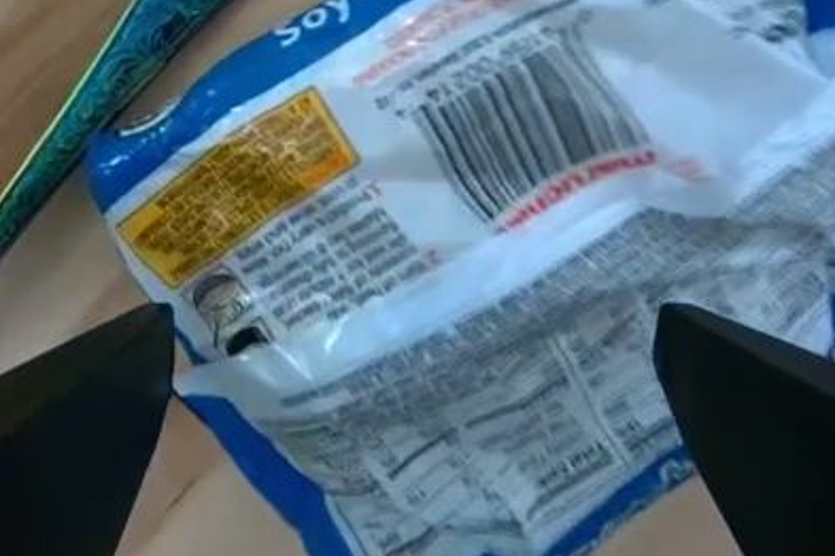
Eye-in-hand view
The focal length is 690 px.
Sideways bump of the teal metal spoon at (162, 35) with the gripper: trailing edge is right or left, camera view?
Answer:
Right.
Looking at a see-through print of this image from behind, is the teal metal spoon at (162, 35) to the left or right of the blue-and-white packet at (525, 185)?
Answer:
Right.
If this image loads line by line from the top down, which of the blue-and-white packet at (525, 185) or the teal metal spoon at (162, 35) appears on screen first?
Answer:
The teal metal spoon.
